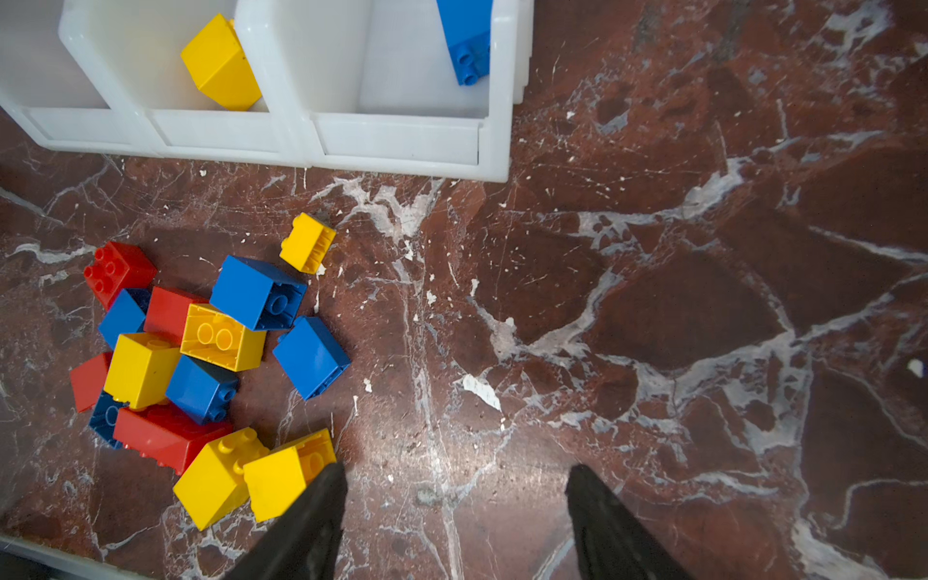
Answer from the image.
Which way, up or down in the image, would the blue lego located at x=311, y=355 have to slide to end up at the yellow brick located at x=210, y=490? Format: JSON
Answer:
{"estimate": "down"}
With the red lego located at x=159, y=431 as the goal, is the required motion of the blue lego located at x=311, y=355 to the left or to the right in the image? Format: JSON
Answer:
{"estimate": "left"}
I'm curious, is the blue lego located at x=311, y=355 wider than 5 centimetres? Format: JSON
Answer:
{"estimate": false}
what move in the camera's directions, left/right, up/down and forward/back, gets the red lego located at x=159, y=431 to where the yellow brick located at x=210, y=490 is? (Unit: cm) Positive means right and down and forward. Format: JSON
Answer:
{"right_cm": 4.3, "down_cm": 2.8, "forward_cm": -1.3}
